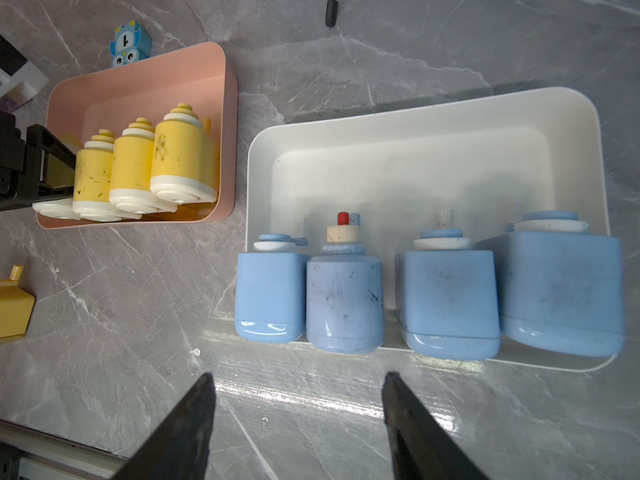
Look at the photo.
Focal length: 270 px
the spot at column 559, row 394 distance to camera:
22.8 cm
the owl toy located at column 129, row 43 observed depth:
33.7 cm
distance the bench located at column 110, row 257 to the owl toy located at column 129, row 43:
26.9 cm
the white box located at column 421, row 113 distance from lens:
23.2 cm
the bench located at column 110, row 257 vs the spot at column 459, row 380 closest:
the spot at column 459, row 380
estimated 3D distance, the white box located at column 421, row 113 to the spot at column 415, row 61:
8.0 cm
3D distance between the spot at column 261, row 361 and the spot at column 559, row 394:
25.4 cm
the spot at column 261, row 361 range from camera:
28.0 cm
